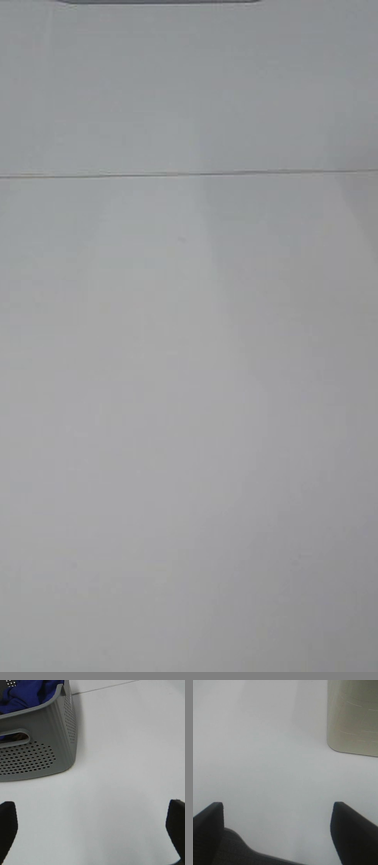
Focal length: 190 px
The beige basket at (364, 716) — how far ahead of the fingertips along the approach axis in millimeters? -> 231 mm ahead.
How far do the fingertips need to slide left or right to match up with the beige basket at (364, 716) in millimeters? -> 151 mm to the right, approximately.
In the wrist camera's image, what's the vertical gap between the beige basket at (364, 716) and the gripper's pointing direction in millimeters? -> Go 33 mm up.
